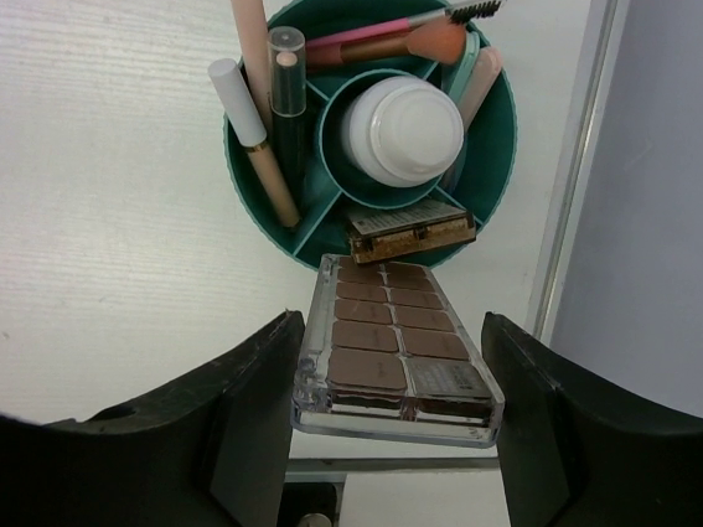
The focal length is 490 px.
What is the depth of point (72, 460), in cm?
4.7
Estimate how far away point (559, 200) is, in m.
0.379
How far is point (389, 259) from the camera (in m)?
0.200
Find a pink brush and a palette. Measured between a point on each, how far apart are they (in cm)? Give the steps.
Pink brush: at (484, 6), depth ≈ 22.0 cm
Palette: at (392, 368), depth ≈ 12.3 cm
Gap in the image plane ≈ 14.7 cm
Depth gap = 22.0 - 12.3 = 9.7 cm
Total distance = √(gap in the image plane² + depth gap²) = √(14.7² + 9.7²) = 17.6 cm
